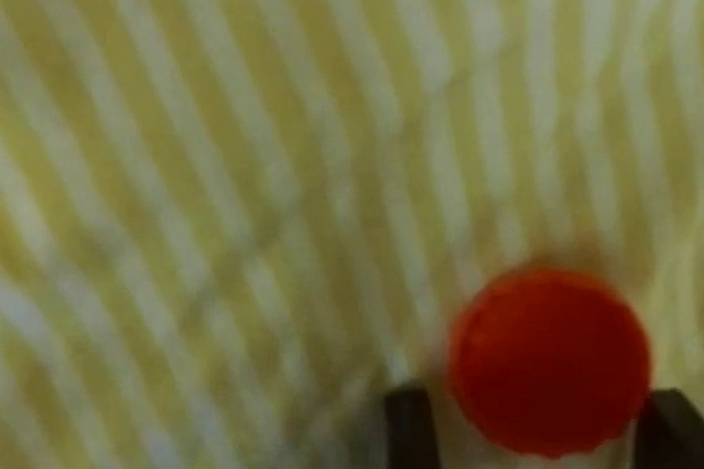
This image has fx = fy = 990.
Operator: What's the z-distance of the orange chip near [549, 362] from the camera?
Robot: 15.7 centimeters
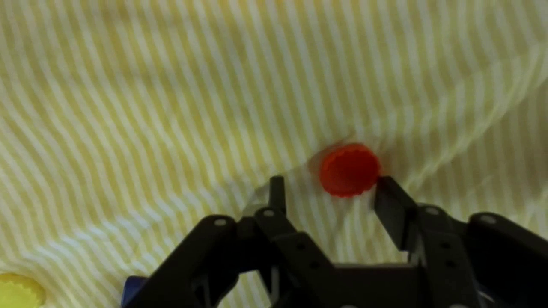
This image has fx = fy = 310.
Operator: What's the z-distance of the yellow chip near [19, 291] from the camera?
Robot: 18.4 centimeters
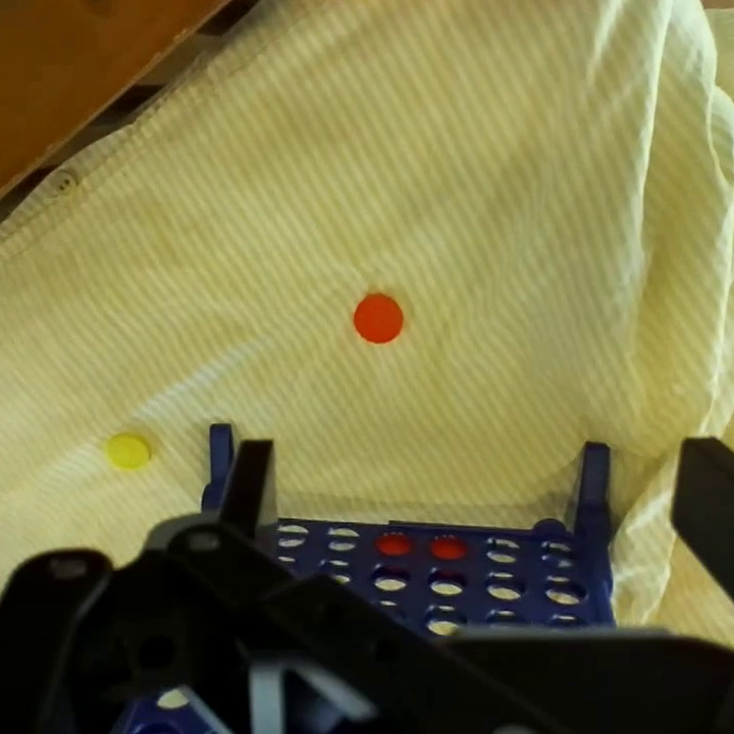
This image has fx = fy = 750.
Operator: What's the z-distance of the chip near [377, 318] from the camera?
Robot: 48.8 centimeters
